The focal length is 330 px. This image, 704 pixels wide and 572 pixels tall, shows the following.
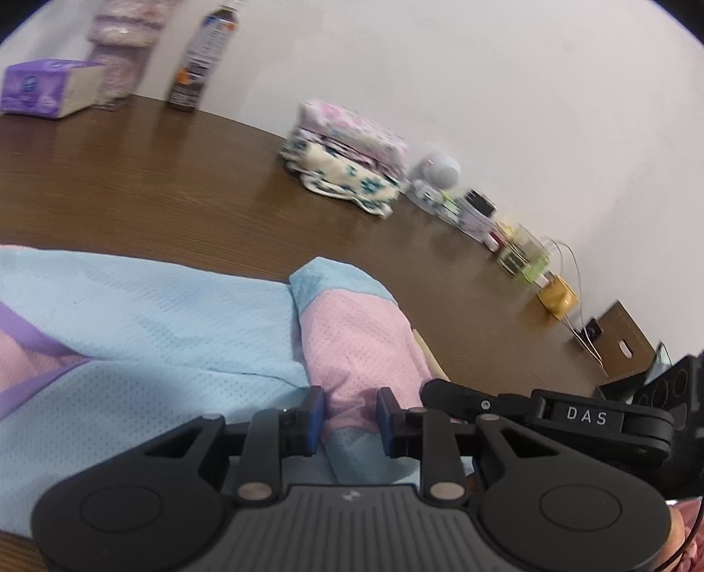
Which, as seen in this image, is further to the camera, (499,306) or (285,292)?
(499,306)

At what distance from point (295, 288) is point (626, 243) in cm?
154.6

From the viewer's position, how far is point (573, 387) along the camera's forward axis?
45.3cm

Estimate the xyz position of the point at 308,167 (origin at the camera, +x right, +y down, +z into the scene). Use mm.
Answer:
(-55, -193, 384)

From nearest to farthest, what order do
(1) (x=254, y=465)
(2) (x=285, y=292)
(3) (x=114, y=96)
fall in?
(1) (x=254, y=465) < (2) (x=285, y=292) < (3) (x=114, y=96)

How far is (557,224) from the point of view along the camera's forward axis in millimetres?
884

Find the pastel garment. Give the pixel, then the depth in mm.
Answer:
(185,335), 155 mm

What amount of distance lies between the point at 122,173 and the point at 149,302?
0.566 ft

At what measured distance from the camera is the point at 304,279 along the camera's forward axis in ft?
0.700

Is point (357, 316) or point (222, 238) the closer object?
point (357, 316)

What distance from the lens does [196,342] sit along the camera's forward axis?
0.155 meters

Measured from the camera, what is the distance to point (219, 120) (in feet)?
1.478

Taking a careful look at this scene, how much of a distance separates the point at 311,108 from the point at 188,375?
36.1 centimetres

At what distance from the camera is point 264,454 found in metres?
0.075

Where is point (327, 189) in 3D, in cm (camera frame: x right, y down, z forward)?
(-3.2, -17.0, 41.0)

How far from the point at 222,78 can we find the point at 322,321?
545 millimetres

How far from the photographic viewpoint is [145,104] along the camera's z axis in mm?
361

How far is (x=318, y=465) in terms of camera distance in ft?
0.464
